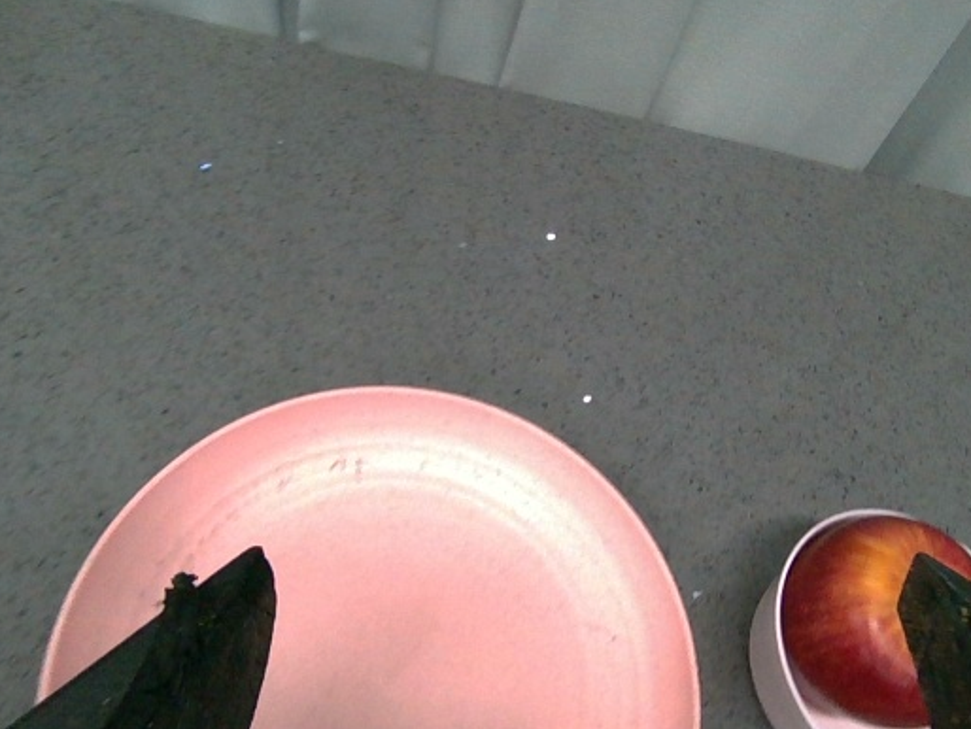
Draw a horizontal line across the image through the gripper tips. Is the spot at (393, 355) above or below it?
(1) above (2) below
(1)
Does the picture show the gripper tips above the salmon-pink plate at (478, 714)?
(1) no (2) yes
(2)
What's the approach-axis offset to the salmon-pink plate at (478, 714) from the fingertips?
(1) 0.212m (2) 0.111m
(2)
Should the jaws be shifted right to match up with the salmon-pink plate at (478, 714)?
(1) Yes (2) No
(2)
